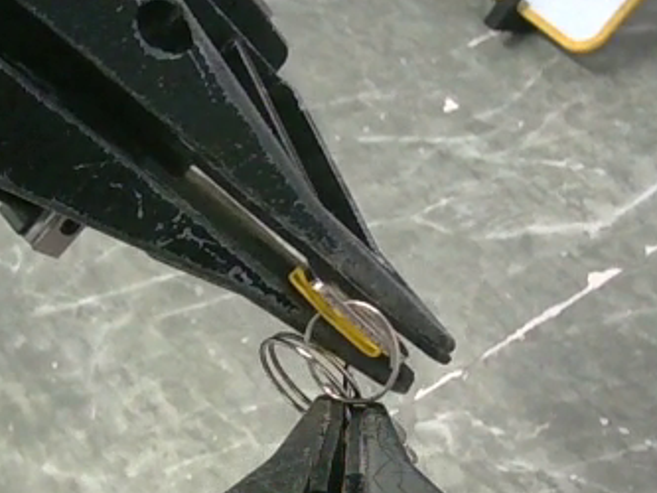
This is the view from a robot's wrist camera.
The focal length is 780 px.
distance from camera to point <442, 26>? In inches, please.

24.1 in, roughly.

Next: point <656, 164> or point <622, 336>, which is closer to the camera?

That would be point <622, 336>.

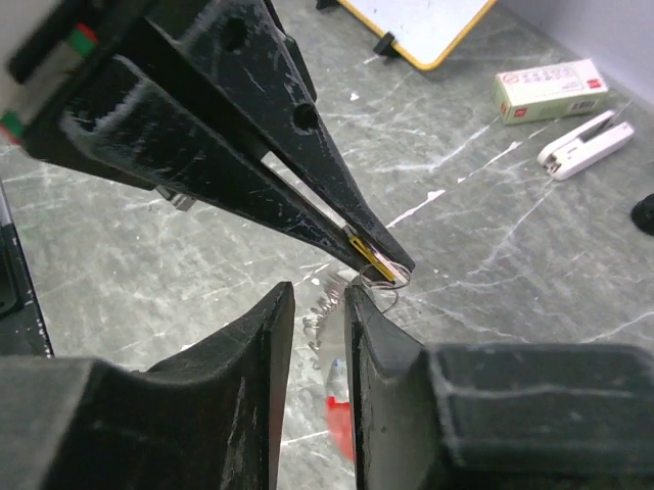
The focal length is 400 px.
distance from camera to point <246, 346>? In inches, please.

3.4 in, roughly.

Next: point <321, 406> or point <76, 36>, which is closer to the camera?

That would be point <76, 36>.

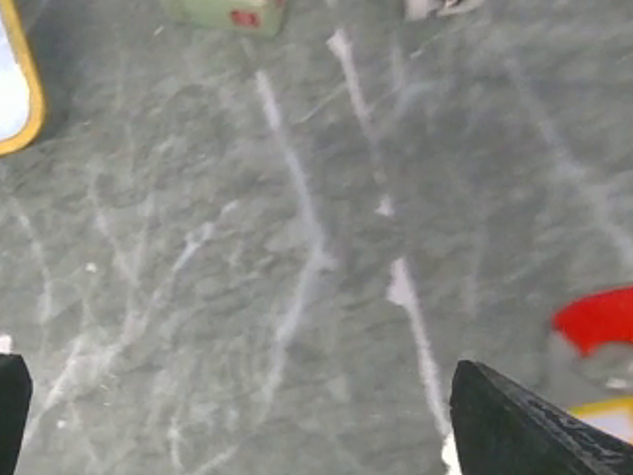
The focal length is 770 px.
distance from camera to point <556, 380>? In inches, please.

12.0 in, roughly.

